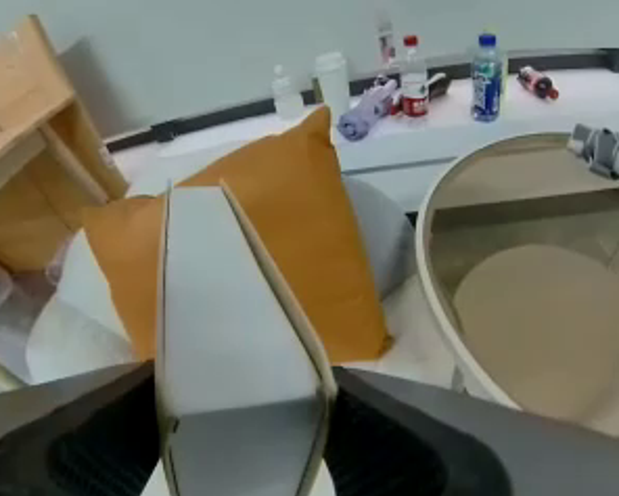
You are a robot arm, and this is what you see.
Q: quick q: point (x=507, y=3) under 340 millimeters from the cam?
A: no
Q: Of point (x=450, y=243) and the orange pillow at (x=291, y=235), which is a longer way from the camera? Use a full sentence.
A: In terms of distance to the camera, between point (x=450, y=243) and the orange pillow at (x=291, y=235) the larger belongs to point (x=450, y=243).
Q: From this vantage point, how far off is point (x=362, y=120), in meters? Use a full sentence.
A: Point (x=362, y=120) appears at a camera distance of 0.776 meters.
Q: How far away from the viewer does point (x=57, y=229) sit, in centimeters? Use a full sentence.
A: Looking through the camera, point (x=57, y=229) is about 110.7 centimeters away.
